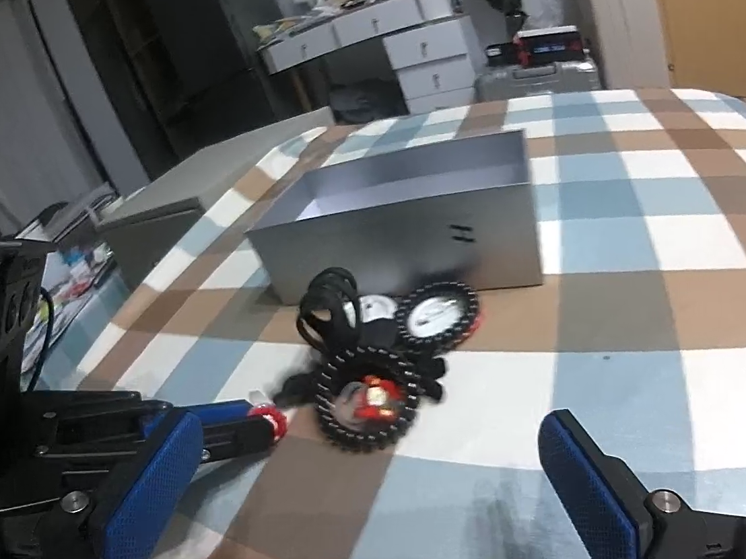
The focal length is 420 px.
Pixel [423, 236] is 4.1 cm above the table.
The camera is 15.3 cm above the table.
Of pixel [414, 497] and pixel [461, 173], pixel [461, 173] is higher.
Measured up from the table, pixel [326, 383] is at 1.7 cm.
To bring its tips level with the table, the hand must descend 5.3 cm.
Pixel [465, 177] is 3.3 cm above the table.
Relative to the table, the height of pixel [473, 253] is 2.7 cm.
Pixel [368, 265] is 2.6 cm above the table.
